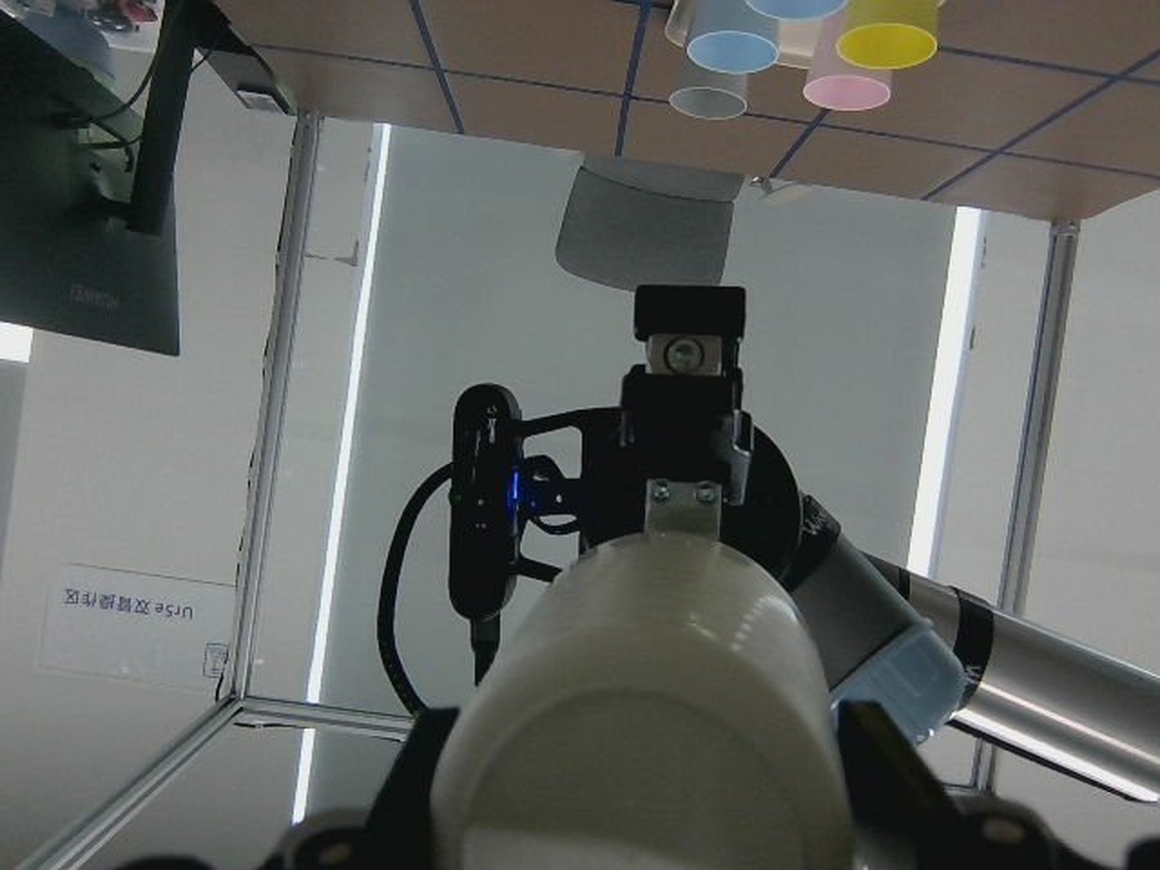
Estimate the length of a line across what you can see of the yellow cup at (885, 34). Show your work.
True size ≈ 6.9 cm
Opposite edges: (841, 34), (936, 34)
Apparent size = 936 − 841 = 95 px
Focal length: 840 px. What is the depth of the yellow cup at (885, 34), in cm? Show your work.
Depth = focal length × true size ÷ apparent size = 840 × 6.9 ÷ 95 = 61.0 cm
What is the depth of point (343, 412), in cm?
240.6
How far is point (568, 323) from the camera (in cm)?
240.9
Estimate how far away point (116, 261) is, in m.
1.050
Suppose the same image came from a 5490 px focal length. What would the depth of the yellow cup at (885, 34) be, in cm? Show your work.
Depth = focal length × true size ÷ apparent size = 5490 × 6.9 ÷ 95 = 398.7 cm
